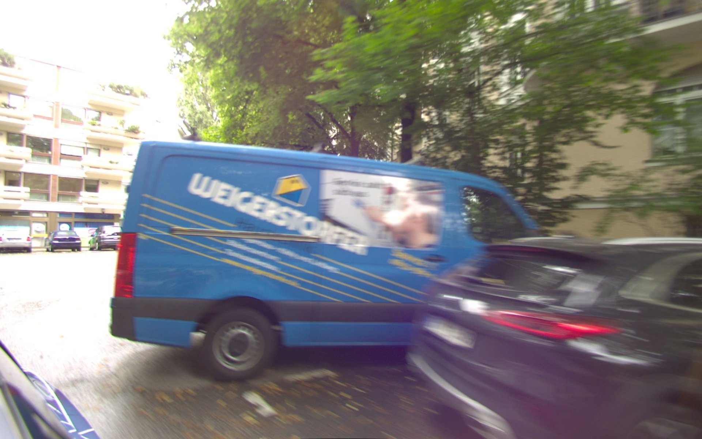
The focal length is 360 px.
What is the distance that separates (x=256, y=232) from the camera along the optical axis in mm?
3531

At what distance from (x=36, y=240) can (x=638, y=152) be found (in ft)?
118

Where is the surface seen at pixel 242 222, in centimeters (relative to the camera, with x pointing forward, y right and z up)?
(351, -99, -4)

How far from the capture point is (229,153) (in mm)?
3596

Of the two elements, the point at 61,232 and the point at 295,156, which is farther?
the point at 61,232

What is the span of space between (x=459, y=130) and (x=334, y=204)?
4.82 m

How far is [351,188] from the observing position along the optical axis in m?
3.82

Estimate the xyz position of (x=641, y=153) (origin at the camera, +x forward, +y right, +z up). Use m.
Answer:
(9.75, 7.90, 1.69)

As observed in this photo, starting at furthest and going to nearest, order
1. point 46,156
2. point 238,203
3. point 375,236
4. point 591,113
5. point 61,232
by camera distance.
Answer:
point 46,156 → point 61,232 → point 591,113 → point 375,236 → point 238,203

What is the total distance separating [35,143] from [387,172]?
38324 millimetres

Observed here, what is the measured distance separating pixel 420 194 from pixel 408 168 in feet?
1.04

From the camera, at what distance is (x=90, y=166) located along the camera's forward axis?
28.2 metres

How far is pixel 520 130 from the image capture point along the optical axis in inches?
281

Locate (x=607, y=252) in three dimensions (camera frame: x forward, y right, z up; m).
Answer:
(2.03, 1.46, -0.18)

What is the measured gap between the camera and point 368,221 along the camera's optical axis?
3.80 metres

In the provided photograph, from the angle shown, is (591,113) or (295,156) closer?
(295,156)

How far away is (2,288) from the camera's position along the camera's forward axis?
350 inches

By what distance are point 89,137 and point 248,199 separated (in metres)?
32.1

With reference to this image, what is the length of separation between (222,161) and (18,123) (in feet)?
103

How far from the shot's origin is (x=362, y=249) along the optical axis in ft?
12.3

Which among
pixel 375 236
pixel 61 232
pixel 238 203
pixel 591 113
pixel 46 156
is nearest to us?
pixel 238 203

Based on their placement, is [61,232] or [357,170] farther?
[61,232]

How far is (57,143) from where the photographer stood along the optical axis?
28192 millimetres
